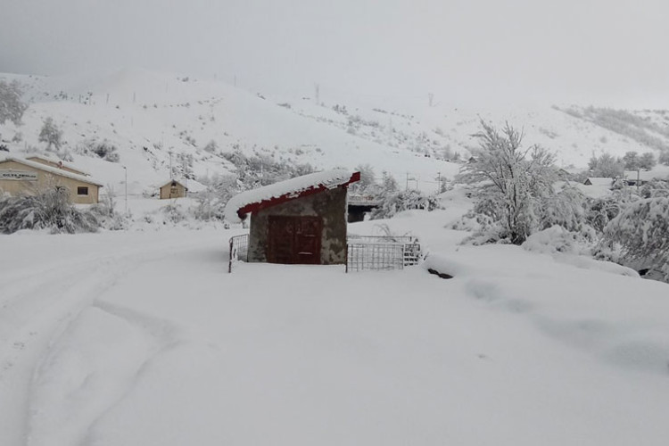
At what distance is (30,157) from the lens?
42.5m

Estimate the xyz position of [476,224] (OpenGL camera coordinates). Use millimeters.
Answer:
(9712, -91, -28125)

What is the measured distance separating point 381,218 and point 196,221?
17.3 meters

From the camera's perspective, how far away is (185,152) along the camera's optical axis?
70125mm

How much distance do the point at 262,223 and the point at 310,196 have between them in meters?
2.07

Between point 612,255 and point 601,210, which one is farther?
point 601,210

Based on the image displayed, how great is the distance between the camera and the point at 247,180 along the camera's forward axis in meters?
57.3

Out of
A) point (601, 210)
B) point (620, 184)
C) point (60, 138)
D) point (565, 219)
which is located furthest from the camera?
point (60, 138)

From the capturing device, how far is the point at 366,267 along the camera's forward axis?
1500 centimetres

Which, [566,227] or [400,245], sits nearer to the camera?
[400,245]

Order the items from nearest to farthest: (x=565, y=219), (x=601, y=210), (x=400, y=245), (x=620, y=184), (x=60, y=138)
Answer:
1. (x=400, y=245)
2. (x=565, y=219)
3. (x=601, y=210)
4. (x=620, y=184)
5. (x=60, y=138)

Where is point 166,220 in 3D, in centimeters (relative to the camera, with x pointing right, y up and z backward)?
(-1409, 19, -3453)

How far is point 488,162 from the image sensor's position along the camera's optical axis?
18.4 m

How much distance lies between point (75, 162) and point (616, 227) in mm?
57514

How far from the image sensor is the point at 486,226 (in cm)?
2022

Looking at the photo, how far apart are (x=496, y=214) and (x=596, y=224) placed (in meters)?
6.43

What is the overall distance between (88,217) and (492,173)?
2380cm

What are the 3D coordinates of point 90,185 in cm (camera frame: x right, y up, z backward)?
(-2452, 372, -4141)

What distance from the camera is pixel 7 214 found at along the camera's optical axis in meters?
24.1

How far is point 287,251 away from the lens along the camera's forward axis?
605 inches

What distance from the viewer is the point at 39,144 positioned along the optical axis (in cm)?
5359

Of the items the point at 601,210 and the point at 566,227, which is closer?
the point at 566,227

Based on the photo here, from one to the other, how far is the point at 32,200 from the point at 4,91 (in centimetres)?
2368
